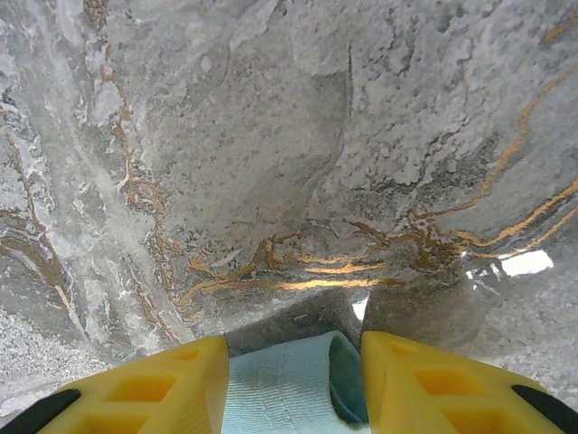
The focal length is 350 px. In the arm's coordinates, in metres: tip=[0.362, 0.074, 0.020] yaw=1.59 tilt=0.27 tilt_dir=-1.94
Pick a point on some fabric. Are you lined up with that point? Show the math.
Fabric: at (298, 386)
Where the gripper would land: (294, 351)
Offset right in the picture: about 0.002 m
Offset up in the picture: about -0.005 m
Picture right, in the arm's axes = (cos(yaw), sin(yaw)) = (cos(1.59), sin(1.59)) = (-0.019, 1.000)
Picture up, in the arm's axes = (-sin(yaw), cos(yaw)) = (-1.000, -0.019)
Move = offset right * picture right + offset up * picture up = 0.002 * (-0.019, 1.000) + (-0.005) * (-1.000, -0.019) = (0.005, 0.002) m
New position = tip + move = (0.362, 0.074) + (0.005, 0.002) = (0.367, 0.076) m
Distance to move = sqrt(0.005^2 + 0.002^2) = 0.005 m
Lined up (within 0.02 m)? 0.005 < 0.02, so yes
